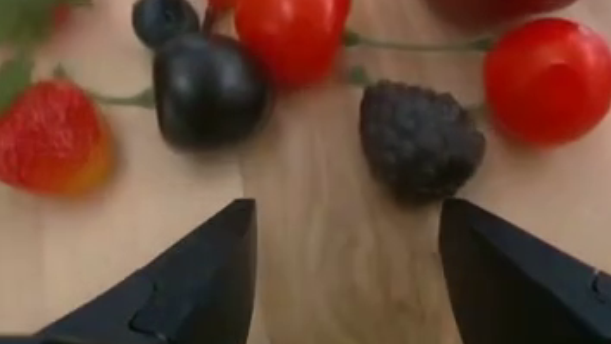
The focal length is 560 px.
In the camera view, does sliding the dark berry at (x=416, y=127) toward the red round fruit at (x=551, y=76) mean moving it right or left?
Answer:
right
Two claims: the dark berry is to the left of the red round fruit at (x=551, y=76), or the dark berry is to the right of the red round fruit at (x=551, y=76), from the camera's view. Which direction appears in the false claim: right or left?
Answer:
right
